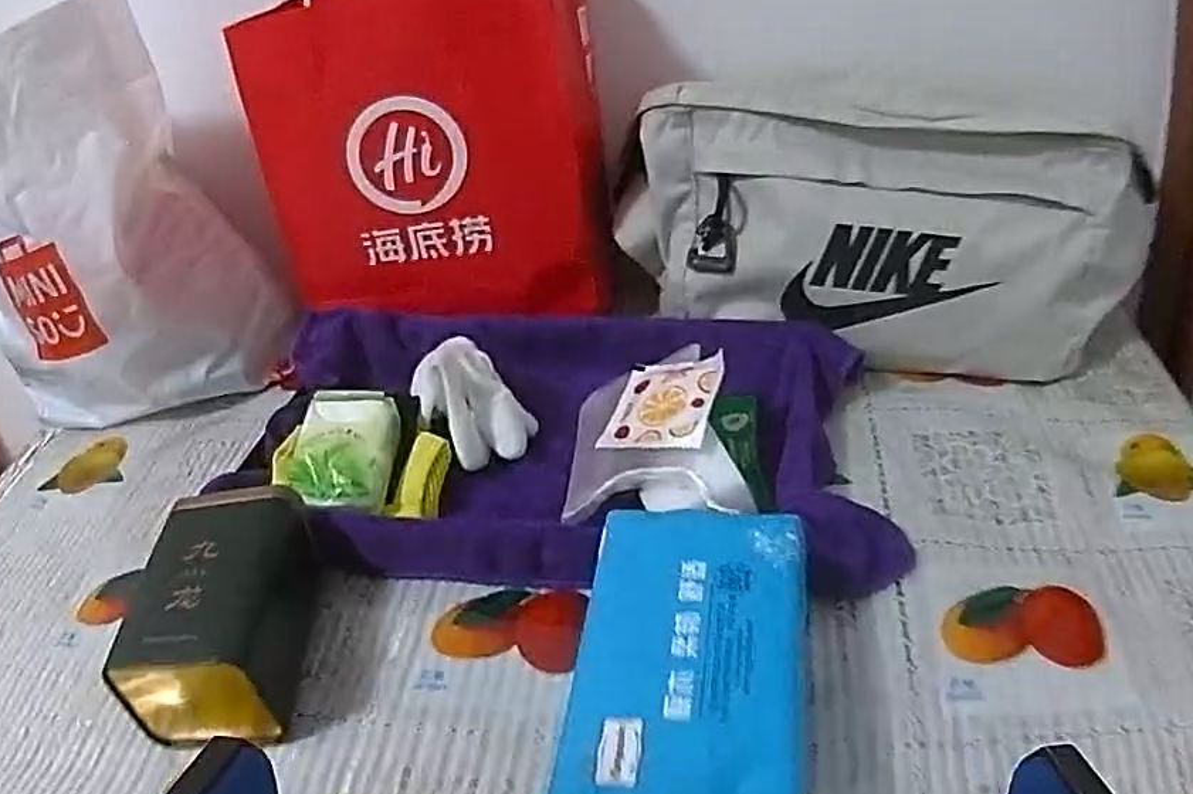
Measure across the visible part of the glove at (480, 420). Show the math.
Actual size ~ 7.7 cm
Opposite edges: (429, 353), (509, 459)
Size in pixels = sqrt((509 - 429)**2 + (459 - 353)**2) = 133 px
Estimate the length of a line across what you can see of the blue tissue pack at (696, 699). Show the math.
Actual size ~ 8.6 cm
Opposite edges: (570, 693), (804, 705)
Size in pixels = sqrt((804 - 570)**2 + (705 - 693)**2) = 234 px
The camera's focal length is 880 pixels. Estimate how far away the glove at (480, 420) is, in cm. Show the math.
Distance = focal length * actual size / size in pixels = 880 * 7.7 / 133 = 50.9 cm
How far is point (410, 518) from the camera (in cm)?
43.7
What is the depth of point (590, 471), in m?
0.481
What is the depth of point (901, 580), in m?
0.422
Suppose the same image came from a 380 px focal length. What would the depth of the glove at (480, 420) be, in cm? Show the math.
Distance = focal length * actual size / size in pixels = 380 * 7.7 / 133 = 22.0 cm
